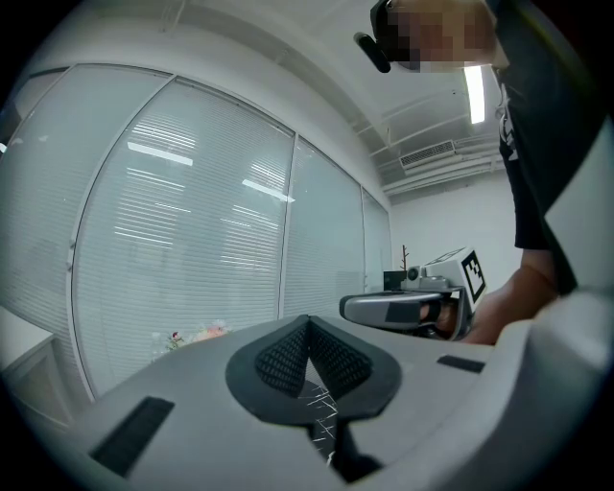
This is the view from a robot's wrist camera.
[request] distance camera pixel (396, 212)
[feet] Just the number.
[reply] 8.6
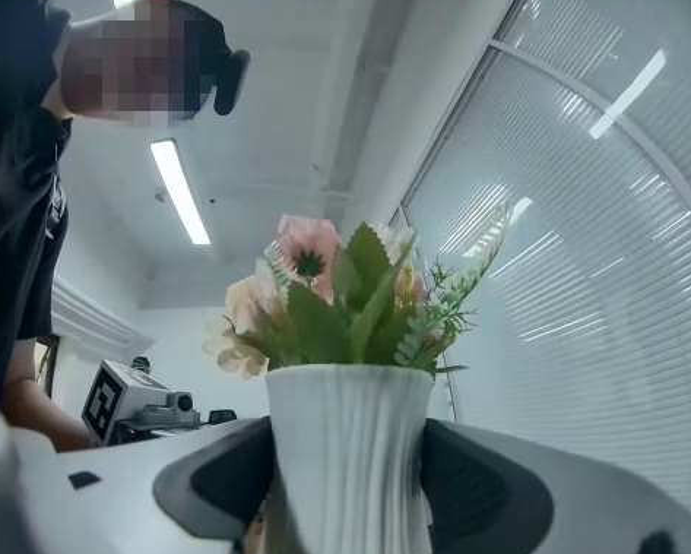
[request] distance camera pixel (322, 214)
[feet] Just the number.
[reply] 10.1
